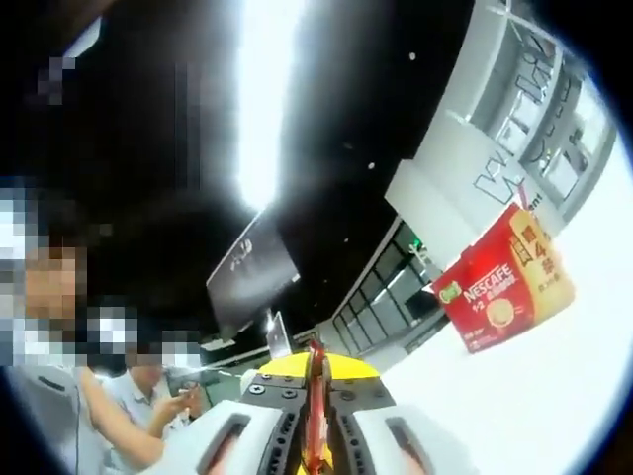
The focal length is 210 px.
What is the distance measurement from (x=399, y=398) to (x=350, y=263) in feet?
13.532

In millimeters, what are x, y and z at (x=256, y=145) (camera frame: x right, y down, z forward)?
(-502, -918, 1530)

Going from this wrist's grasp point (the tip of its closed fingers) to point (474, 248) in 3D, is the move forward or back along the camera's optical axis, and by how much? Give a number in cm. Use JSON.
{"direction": "forward", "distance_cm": 13.1}

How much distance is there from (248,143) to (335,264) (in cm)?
303.2

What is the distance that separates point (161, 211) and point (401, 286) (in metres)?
4.300

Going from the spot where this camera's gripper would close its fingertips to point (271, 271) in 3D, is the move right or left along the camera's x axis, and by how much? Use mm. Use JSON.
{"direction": "left", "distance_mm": 177}

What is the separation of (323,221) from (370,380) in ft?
9.599

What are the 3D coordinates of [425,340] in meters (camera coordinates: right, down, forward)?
(1.228, 0.960, 1.995)

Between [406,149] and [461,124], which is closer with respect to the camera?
[461,124]

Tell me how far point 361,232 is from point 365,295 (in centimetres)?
218.5

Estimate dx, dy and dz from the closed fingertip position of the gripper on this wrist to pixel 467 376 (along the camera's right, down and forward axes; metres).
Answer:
(0.220, 0.131, 0.092)

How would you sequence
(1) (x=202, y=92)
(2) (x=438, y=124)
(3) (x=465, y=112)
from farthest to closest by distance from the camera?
(2) (x=438, y=124), (3) (x=465, y=112), (1) (x=202, y=92)

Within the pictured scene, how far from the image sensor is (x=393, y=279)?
14.023ft

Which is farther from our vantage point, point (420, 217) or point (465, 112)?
point (420, 217)

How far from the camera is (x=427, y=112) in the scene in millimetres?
1898

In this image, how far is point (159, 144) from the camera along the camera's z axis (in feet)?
3.873

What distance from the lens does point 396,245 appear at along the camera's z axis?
4.018m

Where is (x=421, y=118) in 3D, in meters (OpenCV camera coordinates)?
(1.318, -1.726, 1.967)

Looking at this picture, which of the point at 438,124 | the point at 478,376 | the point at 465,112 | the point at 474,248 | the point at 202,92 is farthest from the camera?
the point at 438,124

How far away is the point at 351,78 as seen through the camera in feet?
4.554

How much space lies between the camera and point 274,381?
76 mm

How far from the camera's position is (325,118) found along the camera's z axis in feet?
5.551

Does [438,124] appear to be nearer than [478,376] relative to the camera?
No

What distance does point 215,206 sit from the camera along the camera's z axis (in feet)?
6.406

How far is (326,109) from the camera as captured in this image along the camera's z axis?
5.285 feet

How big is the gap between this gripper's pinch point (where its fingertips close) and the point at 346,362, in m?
0.030

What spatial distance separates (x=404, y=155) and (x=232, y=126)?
218.1 centimetres
